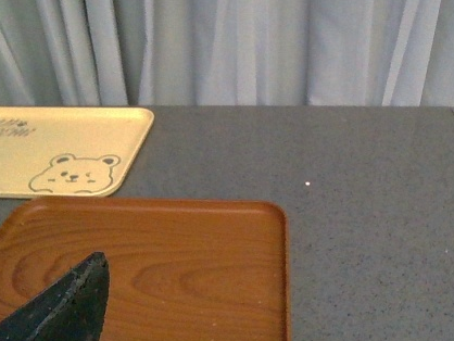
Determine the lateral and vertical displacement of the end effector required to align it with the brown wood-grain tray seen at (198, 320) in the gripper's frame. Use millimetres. Left 55mm / down 226mm.
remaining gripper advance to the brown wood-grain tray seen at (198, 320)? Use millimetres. 178mm.
